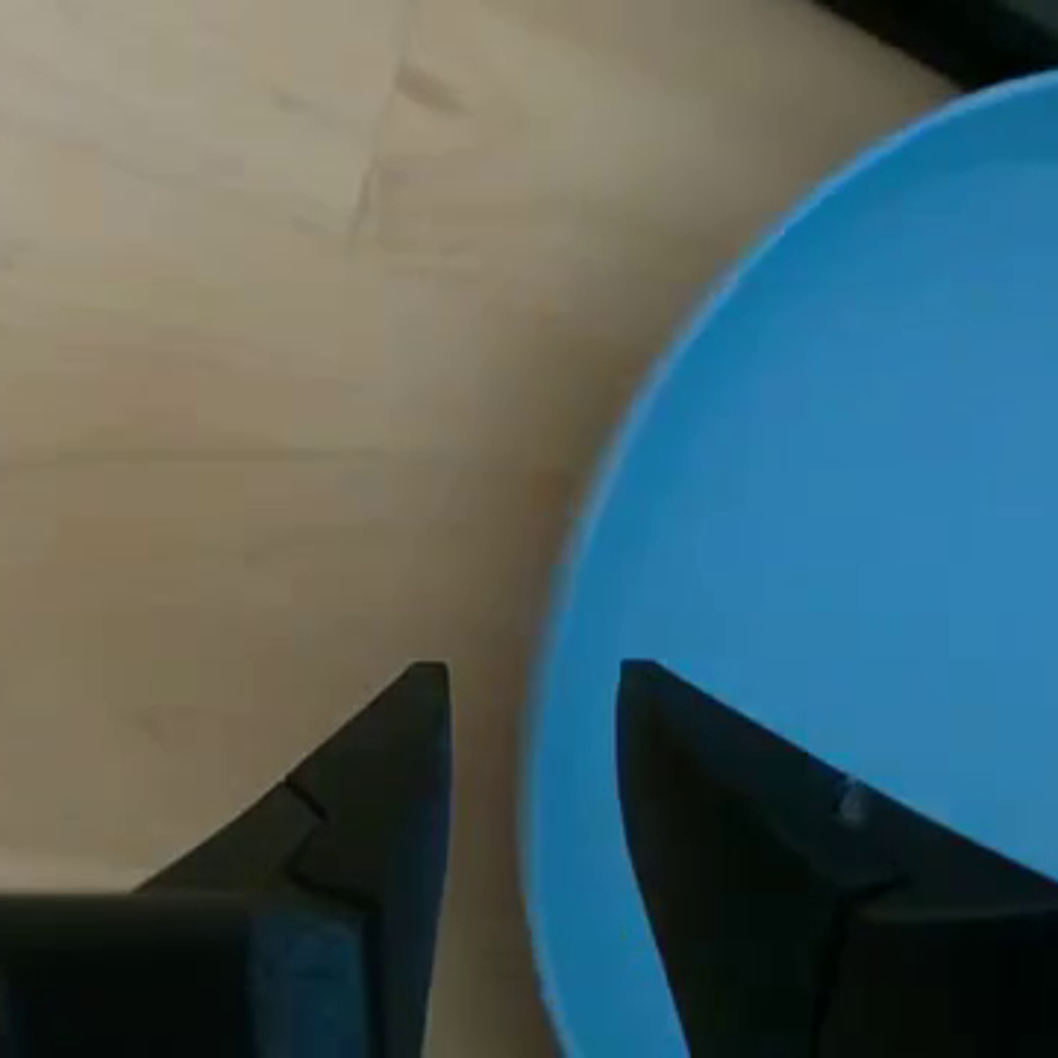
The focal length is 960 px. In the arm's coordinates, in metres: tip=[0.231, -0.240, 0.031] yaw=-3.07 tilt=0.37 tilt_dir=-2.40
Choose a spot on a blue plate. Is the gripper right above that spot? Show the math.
Blue plate: pixel (962, 504)
Spot straight below the gripper: (428, 620)
Offset right in the image ≈ 0.091 m
Offset up in the image ≈ 0.017 m
Image right, in the arm's axes = (cos(yaw), sin(yaw)) = (cos(-3.07), sin(-3.07)) = (-0.997, -0.072)
Image up, in the arm's axes = (-sin(yaw), cos(yaw)) = (0.072, -0.997)
Move = offset right × image right + offset up × image up = 0.091 × (-0.997, -0.072) + 0.017 × (0.072, -0.997) = (-0.090, -0.024) m
Goal = tip + move = (0.231, -0.240) + (-0.090, -0.024) = (0.141, -0.264) m
Length of the move = √((-0.090)² + (-0.024)²) = 0.093 m
Lined up (within 0.02 m)? 0.093 ≥ 0.02, so no
